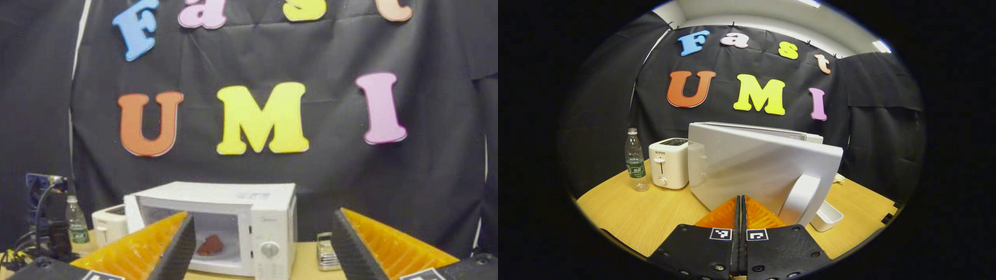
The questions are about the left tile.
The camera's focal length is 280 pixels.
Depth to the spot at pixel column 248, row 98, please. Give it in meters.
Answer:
It's about 1.084 meters away.
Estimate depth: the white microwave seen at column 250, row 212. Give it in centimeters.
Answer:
About 61.2 centimeters.
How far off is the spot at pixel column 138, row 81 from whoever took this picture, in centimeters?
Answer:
Its depth is about 114.2 centimeters.
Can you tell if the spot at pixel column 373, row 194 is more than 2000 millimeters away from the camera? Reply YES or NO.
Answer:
NO
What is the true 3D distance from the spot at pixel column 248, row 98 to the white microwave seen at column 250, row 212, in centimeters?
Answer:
Somewhere around 60.0 centimeters.
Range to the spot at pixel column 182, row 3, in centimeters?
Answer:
115.8 centimeters or so.
